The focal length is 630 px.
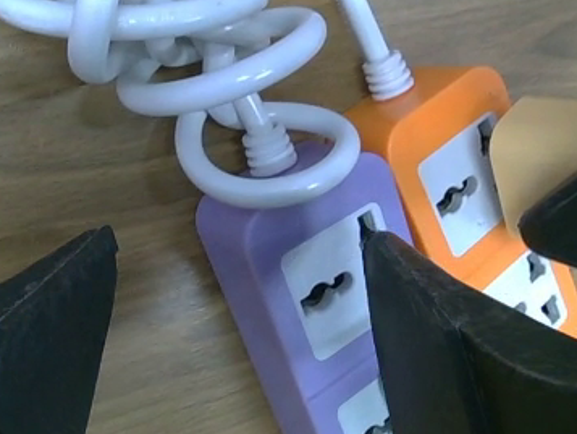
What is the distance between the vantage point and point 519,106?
0.589 feet

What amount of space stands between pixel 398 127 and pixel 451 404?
0.10 meters

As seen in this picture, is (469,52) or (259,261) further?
(469,52)

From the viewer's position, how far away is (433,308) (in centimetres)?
9.7

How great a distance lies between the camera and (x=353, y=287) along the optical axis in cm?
17.6

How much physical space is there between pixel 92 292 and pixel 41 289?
28mm

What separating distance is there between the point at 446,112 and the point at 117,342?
0.378 ft

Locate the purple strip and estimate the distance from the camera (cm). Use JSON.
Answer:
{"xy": [257, 302], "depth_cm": 16.4}

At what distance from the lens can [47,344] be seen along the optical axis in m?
0.11

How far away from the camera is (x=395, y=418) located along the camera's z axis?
0.416 feet

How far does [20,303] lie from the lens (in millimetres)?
97

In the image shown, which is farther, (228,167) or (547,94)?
(547,94)

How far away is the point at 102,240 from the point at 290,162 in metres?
0.06

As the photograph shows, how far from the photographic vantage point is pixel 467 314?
9.4 cm

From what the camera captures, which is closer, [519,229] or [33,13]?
[33,13]

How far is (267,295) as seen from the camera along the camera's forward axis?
0.531 feet

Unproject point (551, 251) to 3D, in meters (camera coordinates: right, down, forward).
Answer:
(0.069, 0.009, 0.169)

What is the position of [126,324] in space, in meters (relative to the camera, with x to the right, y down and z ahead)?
(-0.046, 0.031, 0.182)
